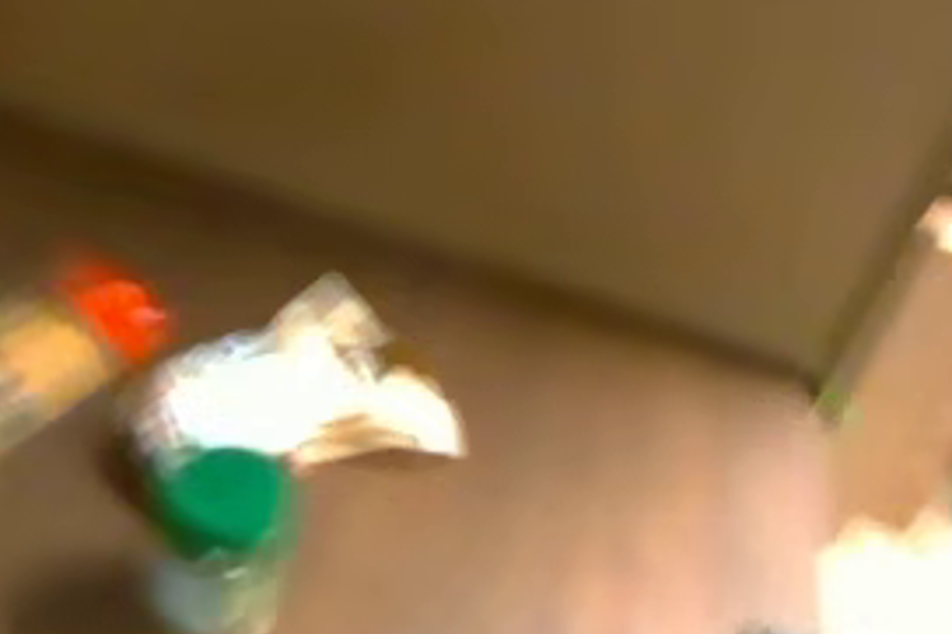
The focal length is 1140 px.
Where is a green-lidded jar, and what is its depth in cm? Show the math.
Pixel: (222, 499)
Endpoints: (170, 547), (289, 551)
Span in the image = √((289 - 170)² + (551 - 547)²) = 119 px
Real span ≈ 5.7 cm
Distance = focal length × real span / span in the image = 1140 × 5.7 / 119 = 54.6 cm
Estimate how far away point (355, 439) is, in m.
0.73
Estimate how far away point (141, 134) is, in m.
1.03
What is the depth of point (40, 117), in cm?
102.2
